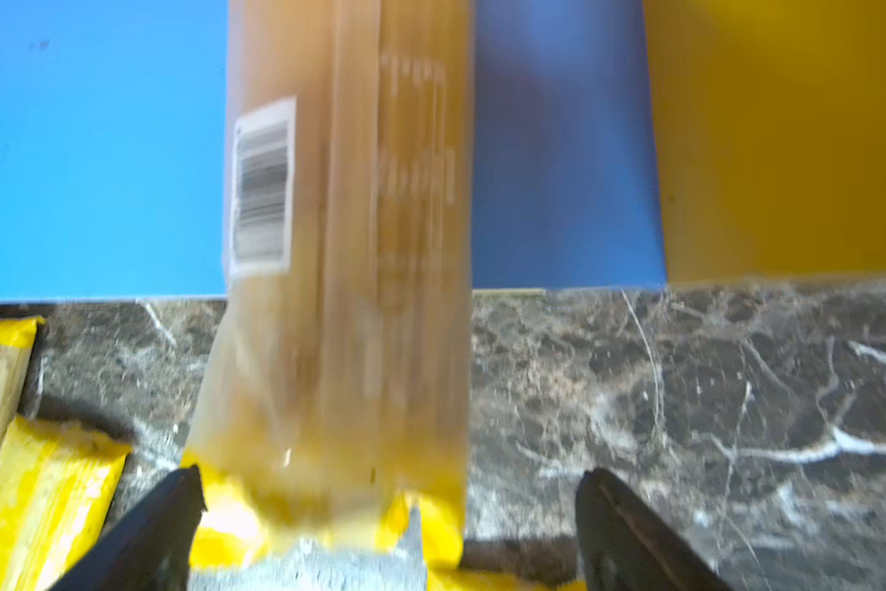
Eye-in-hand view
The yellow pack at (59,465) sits 28.2 cm from the camera.
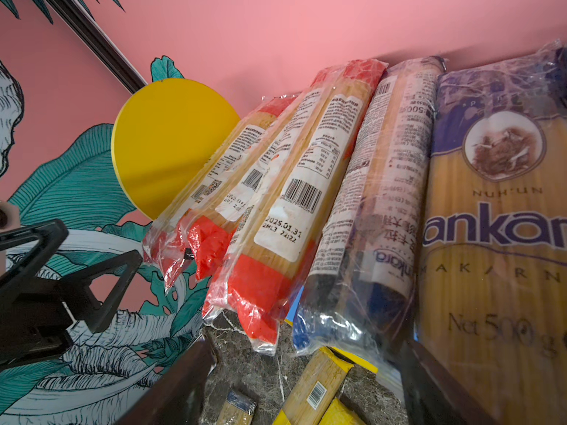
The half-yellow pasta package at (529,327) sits 9.2 cm from the camera.
